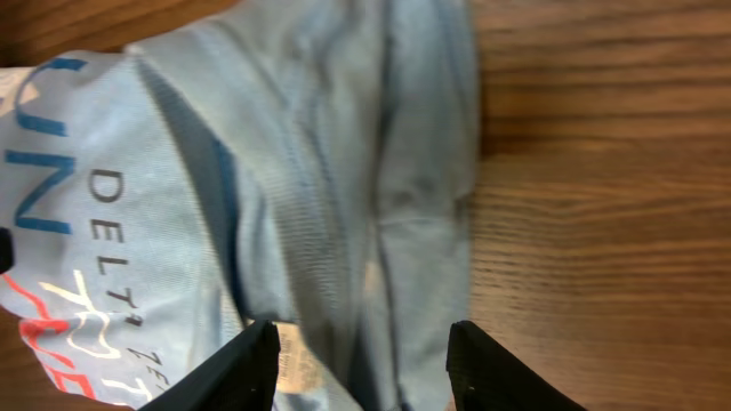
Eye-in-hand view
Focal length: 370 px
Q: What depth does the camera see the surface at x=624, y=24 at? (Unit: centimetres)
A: roughly 11.0 cm
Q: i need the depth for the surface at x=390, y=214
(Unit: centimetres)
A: roughly 12.1 cm
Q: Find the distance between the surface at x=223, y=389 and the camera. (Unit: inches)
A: roughly 2.4 in
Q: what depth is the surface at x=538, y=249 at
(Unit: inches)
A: roughly 5.5 in
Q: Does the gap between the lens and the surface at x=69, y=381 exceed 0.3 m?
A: no
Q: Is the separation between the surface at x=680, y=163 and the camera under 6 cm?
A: no
